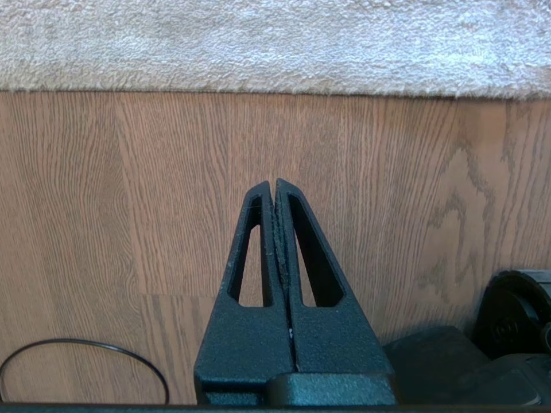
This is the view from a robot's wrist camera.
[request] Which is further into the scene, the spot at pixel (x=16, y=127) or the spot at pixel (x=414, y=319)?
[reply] The spot at pixel (x=414, y=319)
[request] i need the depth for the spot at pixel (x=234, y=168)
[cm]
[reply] Roughly 44.5 centimetres
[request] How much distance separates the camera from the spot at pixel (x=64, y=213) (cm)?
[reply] Roughly 46.0 centimetres
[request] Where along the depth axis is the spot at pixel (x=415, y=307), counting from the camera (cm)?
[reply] Roughly 53.9 centimetres
